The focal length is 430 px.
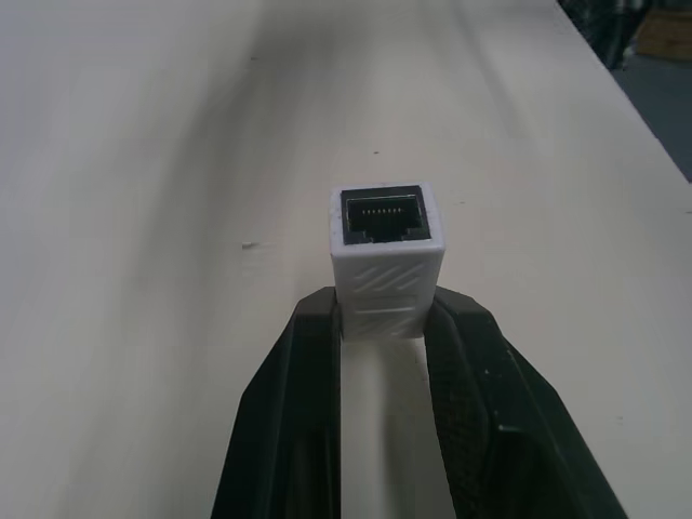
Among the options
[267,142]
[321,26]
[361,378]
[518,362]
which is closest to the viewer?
[518,362]

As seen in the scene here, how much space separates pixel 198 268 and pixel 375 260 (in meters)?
0.08

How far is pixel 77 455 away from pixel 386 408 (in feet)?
0.24

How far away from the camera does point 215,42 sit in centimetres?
23.8

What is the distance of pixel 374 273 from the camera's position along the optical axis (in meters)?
0.08

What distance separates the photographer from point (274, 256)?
13.6 centimetres

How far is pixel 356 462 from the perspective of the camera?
0.10 m

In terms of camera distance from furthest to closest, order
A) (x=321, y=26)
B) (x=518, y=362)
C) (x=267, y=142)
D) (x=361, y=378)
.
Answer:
(x=321, y=26) > (x=267, y=142) > (x=361, y=378) > (x=518, y=362)

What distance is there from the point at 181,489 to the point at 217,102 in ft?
0.54

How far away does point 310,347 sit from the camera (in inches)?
2.82

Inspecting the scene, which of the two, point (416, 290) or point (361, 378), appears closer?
point (416, 290)

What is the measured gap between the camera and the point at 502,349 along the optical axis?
0.07 metres

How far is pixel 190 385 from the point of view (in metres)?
0.11

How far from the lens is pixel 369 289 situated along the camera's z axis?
84 mm

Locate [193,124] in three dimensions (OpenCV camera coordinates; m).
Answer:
(-0.067, -0.059, 0.185)

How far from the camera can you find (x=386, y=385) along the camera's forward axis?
0.354 ft

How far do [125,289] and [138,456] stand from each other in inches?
2.00

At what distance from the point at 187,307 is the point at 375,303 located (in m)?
0.06

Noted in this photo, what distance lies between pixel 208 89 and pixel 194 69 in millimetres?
23

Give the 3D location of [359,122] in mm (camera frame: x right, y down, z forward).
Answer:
(6, -61, 189)

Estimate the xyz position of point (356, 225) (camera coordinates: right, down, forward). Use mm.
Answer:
(2, -7, 80)

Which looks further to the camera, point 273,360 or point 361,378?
point 361,378

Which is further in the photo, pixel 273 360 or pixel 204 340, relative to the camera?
pixel 204 340
